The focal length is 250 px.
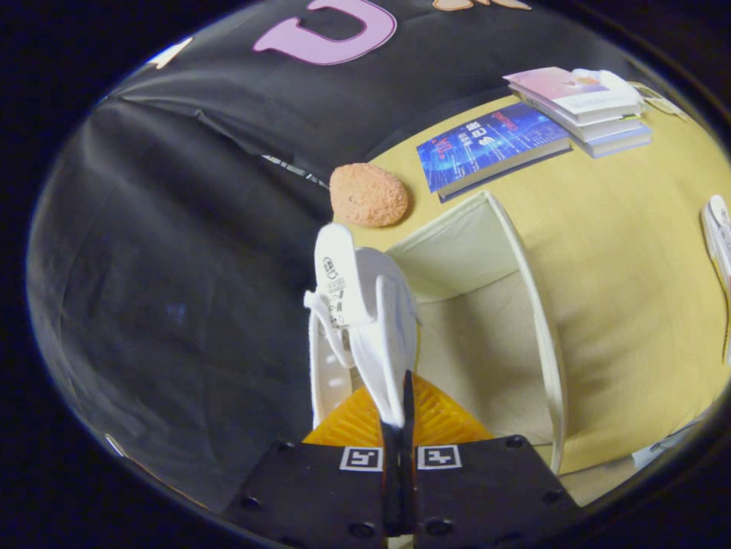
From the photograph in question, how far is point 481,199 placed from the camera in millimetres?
158

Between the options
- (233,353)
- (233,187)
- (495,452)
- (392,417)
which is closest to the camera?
(495,452)

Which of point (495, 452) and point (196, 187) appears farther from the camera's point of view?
point (196, 187)

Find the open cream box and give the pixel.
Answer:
(513, 251)

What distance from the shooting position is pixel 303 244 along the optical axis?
739 millimetres

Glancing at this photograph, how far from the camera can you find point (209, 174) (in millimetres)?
553

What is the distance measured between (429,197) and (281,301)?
18.34 inches

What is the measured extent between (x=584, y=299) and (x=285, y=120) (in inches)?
32.17

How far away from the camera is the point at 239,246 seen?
0.60m

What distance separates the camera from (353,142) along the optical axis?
66.5 centimetres

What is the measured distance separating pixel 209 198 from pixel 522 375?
31.04 inches

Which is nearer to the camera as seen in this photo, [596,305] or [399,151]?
[596,305]

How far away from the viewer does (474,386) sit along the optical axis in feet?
0.82

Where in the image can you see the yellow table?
(627, 251)

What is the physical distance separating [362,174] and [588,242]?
0.39m

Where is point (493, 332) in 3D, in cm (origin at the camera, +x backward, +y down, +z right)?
(-26.0, 7.9, 15.0)

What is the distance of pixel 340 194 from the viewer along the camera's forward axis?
1.506 feet

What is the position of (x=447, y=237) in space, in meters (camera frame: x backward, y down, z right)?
(-0.202, -0.037, 0.069)

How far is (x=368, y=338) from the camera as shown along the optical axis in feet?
0.40
